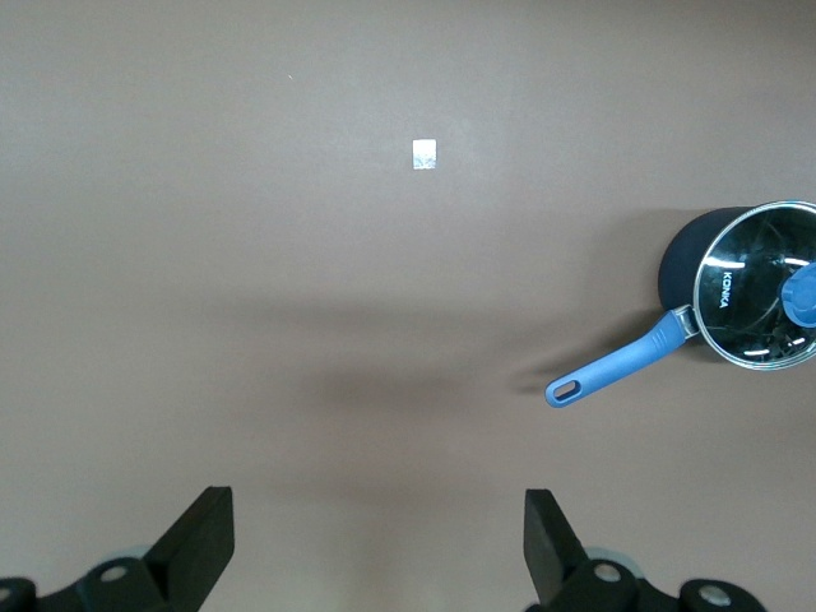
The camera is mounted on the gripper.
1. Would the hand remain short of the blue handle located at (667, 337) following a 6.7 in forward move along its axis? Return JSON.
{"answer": true}
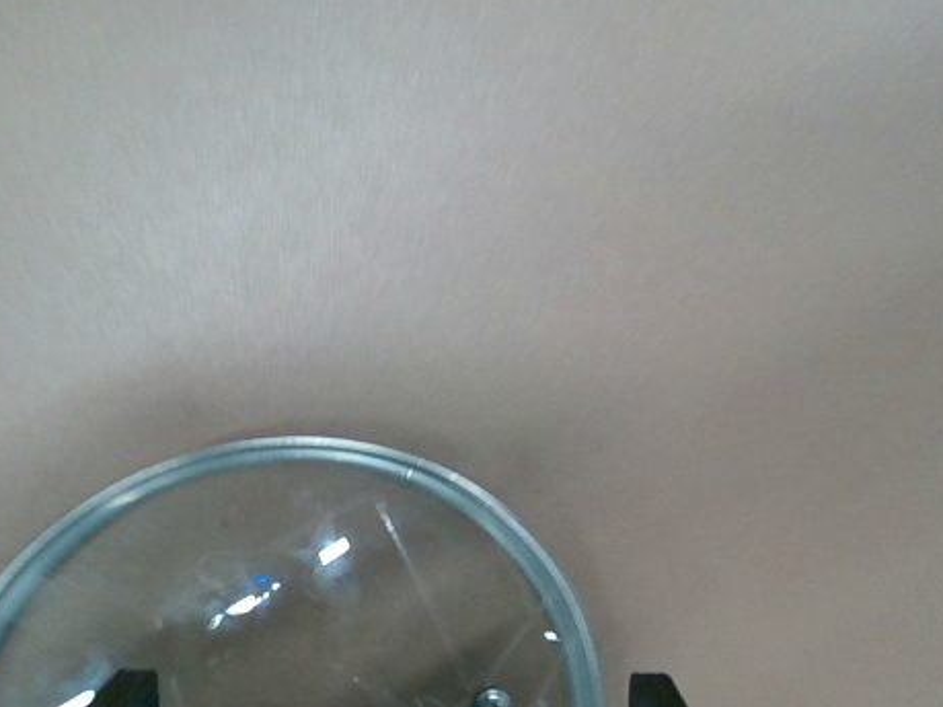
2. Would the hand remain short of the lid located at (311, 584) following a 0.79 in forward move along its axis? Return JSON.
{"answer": true}
